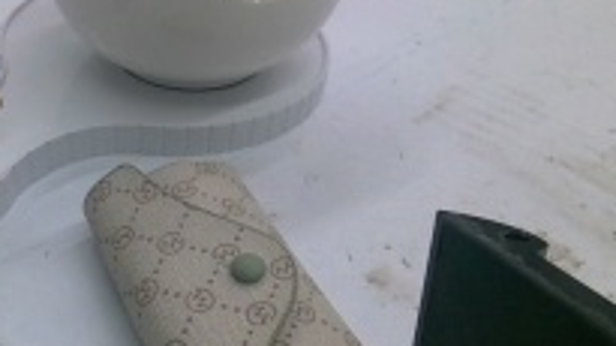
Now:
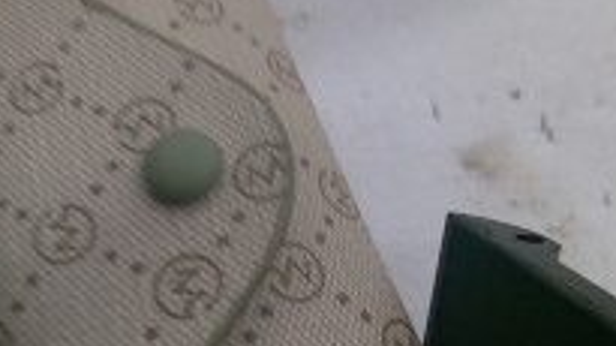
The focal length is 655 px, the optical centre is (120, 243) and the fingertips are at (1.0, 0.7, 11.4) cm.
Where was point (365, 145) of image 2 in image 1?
[317, 272]
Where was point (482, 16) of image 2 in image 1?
[364, 211]
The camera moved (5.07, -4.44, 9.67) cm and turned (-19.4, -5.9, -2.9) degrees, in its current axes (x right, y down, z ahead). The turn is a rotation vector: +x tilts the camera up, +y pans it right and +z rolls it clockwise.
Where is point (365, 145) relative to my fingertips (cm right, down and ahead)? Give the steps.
In image 1: (317, 272)
Lens distortion: small
With the camera's turn undone = (317, 272) rotated by (19.4, 5.9, 2.9) degrees = (408, 54)
Parallax in y = 54 - 145 = -91 px
Pixels from centre = 54 - 243 = -189 px
Depth = (focal length * move down - pixels from centre * move ahead) / parallax = (655 * (-4.44) - (-189) * 9.67) / (-91) = (-2908.2 - (-1827.63)) / (-91) = -1080.57 / (-91) = 11.9 cm
Right of the camera = (x - centre x) * depth / focal length = (365 - 120) * 11.9 / 655 = 4.5 cm
Down from the camera = (y - centre y) * depth / focal length = (145 - 243) * 11.9 / 655 = -1.8 cm
Offset = (right, down, depth) - fingertips = (4.5, -1.8, 11.9) - (1.0, 0.7, 11.4) = (3.5, -2.5, 0.5) cm
Between the fingers? no
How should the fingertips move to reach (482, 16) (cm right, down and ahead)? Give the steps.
In image 1: (364, 211)
Lens distortion: small
With the camera's turn undone = (364, 211) rotated by (19.4, 5.9, 2.9) degrees = (475, -15)
Parallax in y = -15 - 16 = -31 px
Pixels from centre = -15 - 243 = -258 px
Depth = (focal length * move down - pixels from centre * move ahead) / parallax = (655 * (-4.44) - (-258) * 9.67) / (-31) = (-2908.2 - (-2494.86)) / (-31) = -413.34 / (-31) = 13.3 cm
Right of the camera = (x - centre x) * depth / focal length = (482 - 120) * 13.3 / 655 = 7.4 cm
Down from the camera = (y - centre y) * depth / focal length = (16 - 243) * 13.3 / 655 = -4.6 cm
Offset = (right, down, depth) - fingertips = (7.4, -4.6, 13.3) - (1.0, 0.7, 11.4) = (6.4, -5.3, 1.9) cm
Between the fingers? no
